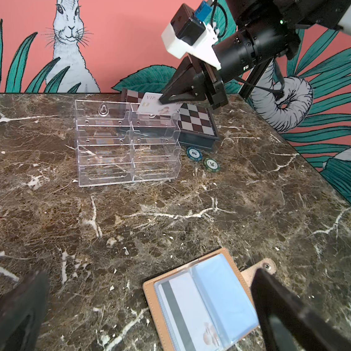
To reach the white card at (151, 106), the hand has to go right.
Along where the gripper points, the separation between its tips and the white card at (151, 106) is 33cm.
